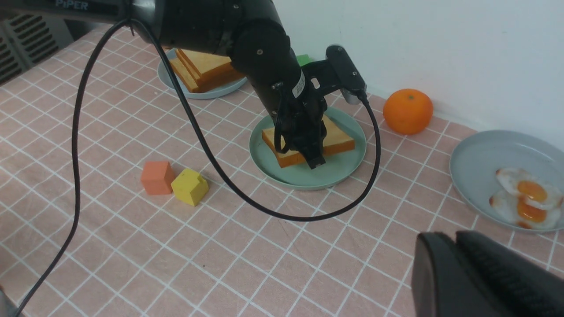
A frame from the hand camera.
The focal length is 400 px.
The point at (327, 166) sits 24.5 inches from the camera.
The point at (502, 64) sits 23.0 inches from the camera.
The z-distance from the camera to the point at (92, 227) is 22.4 inches.
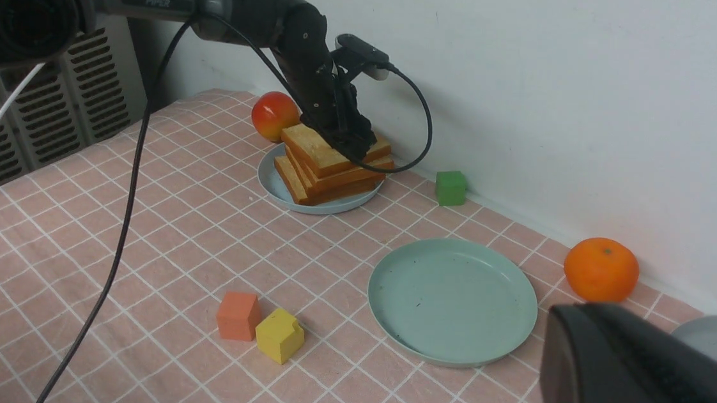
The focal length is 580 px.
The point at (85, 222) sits 30.9 inches from the camera.
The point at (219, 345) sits 24.3 inches from the camera.
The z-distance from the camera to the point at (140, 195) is 32.7 inches.
